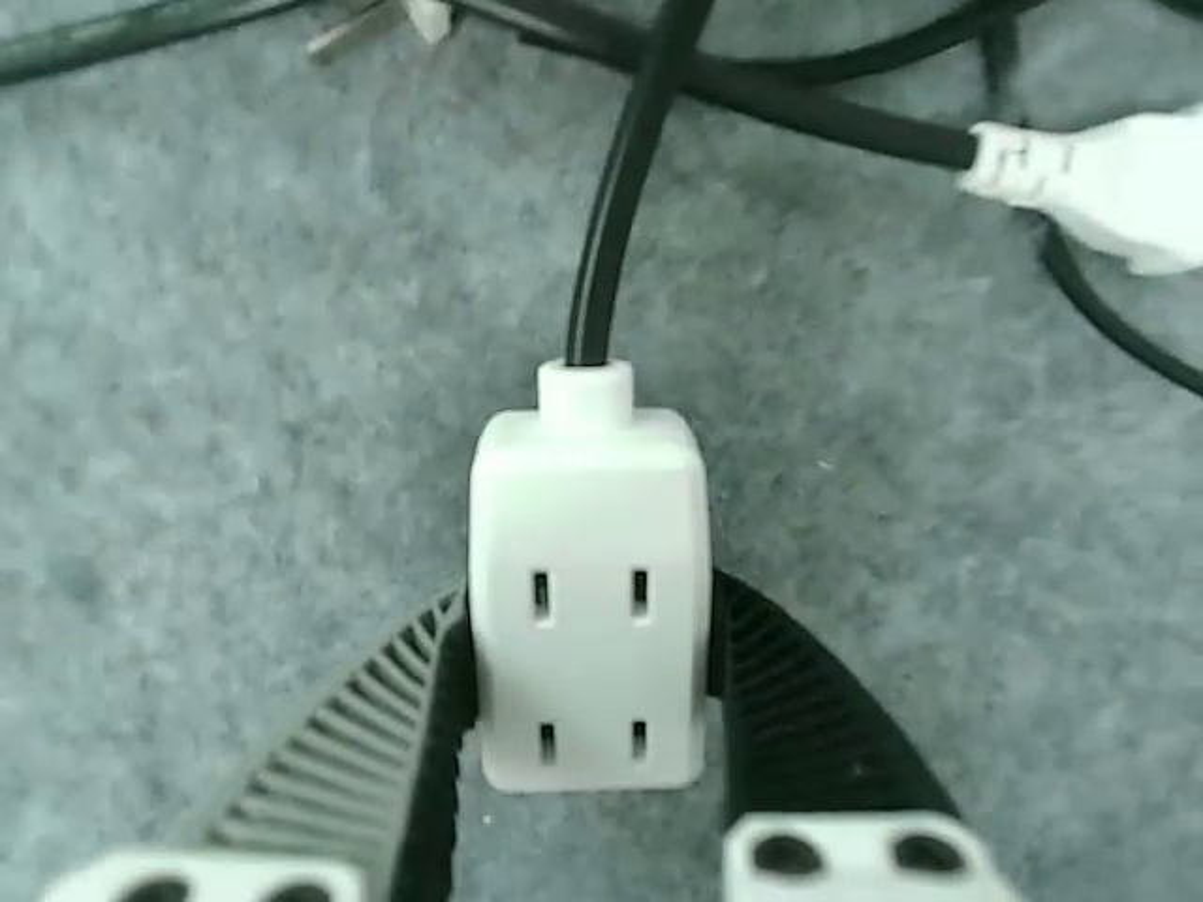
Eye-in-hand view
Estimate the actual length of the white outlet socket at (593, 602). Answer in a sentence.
My estimate is 2.2 inches.
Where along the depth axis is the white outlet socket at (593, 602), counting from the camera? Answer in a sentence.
I'd say 4.2 inches.
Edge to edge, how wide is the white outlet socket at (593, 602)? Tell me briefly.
About 1.2 inches across.
